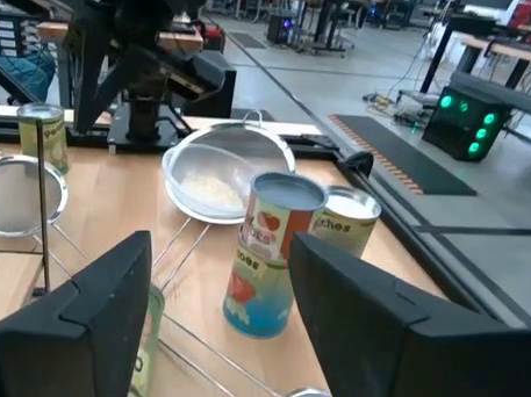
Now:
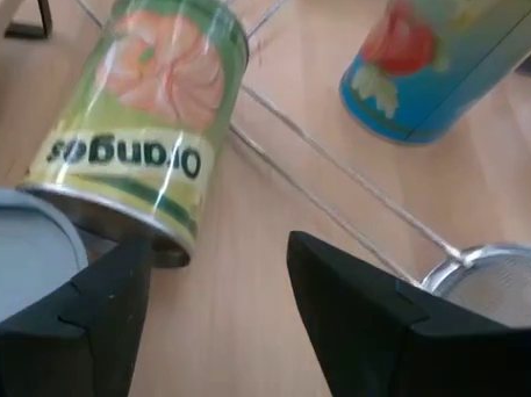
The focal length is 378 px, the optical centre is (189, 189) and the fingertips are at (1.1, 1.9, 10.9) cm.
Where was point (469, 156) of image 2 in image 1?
[296, 342]
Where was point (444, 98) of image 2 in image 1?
[268, 311]
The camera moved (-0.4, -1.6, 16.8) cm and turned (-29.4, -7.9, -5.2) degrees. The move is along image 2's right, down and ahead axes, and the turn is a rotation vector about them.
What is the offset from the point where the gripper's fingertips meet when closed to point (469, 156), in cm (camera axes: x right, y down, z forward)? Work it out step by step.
Match in image 1: (296, 342)
Lens distortion: small
Without the rotation = (296, 342) rotated by (29.4, 7.9, 5.2) degrees = (340, 153)
Shift in x = 340 - 469 = -129 px
Pixels from centre = 340 - 189 = 151 px
Depth = (focal length * move right - pixels from centre * move ahead) / shift = (378 * (-0.4) - 151 * 16.8) / (-129) = (-151.2 - 2536.8) / (-129) = -2688 / (-129) = 20.8 cm
Right of the camera ~ 15.6 cm
Down from the camera ~ -1.9 cm
From the fingertips = (right, down, depth) - fingertips = (15.6, -1.9, 20.8) - (1.1, 1.9, 10.9) = (14.5, -3.8, 9.9) cm
Is that point where the fingertips would close? no
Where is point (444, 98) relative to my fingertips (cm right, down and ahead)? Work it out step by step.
Match in image 1: (268, 311)
Lens distortion: small
Without the rotation = (268, 311) rotated by (29.4, 7.9, 5.2) degrees = (319, 122)
Shift in x = 319 - 444 = -125 px
Pixels from centre = 319 - 189 = 130 px
Depth = (focal length * move right - pixels from centre * move ahead) / shift = (378 * (-0.4) - 130 * 16.8) / (-125) = (-151.2 - 2184) / (-125) = -2335.2 / (-125) = 18.7 cm
Right of the camera ~ 12.8 cm
Down from the camera ~ -4.6 cm
From the fingertips = (right, down, depth) - fingertips = (12.8, -4.6, 18.7) - (1.1, 1.9, 10.9) = (11.7, -6.5, 7.8) cm
Is that point where the fingertips would close? no
